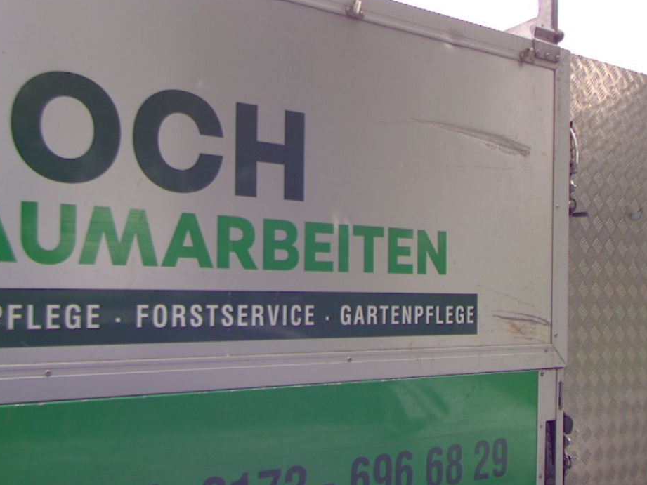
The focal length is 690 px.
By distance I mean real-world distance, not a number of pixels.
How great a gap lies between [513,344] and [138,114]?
1.26m

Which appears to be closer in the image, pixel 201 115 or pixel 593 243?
pixel 201 115

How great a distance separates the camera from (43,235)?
1.25 meters

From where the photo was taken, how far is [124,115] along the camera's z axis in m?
1.21

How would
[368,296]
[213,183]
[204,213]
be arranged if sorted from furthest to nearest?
1. [368,296]
2. [213,183]
3. [204,213]

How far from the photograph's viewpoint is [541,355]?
2.01 meters

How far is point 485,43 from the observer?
1.88m

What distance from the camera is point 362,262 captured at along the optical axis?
159 centimetres

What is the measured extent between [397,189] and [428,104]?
22 cm

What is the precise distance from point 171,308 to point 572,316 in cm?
132

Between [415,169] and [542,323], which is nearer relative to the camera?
[415,169]

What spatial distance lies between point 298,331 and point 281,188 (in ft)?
1.00

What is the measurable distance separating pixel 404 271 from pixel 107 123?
2.61 ft

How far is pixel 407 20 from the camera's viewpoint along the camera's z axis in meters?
1.70

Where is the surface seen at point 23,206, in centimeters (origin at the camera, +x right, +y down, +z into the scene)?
(-47, -5, 108)

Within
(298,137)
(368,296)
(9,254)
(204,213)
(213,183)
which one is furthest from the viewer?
(368,296)

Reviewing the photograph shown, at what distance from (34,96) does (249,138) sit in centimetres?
38

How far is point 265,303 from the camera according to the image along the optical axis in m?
1.31

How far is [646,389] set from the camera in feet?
7.40

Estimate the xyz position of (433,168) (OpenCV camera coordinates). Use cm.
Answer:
(27, -18, 175)

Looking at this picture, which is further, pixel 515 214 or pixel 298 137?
pixel 515 214

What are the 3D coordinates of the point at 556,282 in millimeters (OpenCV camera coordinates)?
(684, 116, 2062)

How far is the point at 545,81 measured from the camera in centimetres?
210
